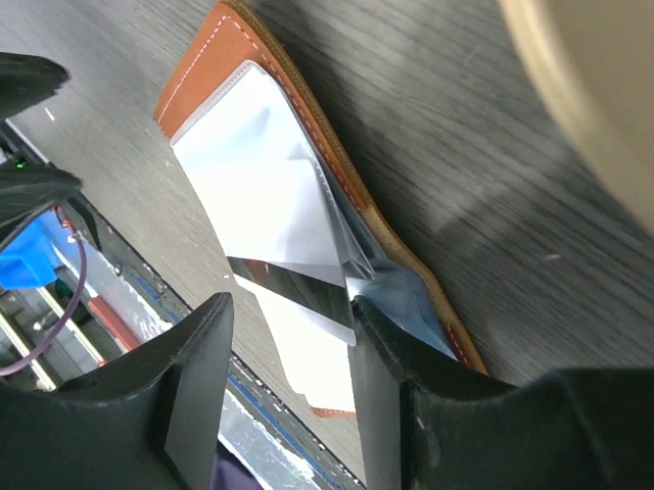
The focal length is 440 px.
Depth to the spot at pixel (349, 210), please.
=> 4.4 in.
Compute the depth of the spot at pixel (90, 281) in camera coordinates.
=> 30.9 in.
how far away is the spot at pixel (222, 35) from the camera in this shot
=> 4.1 in.
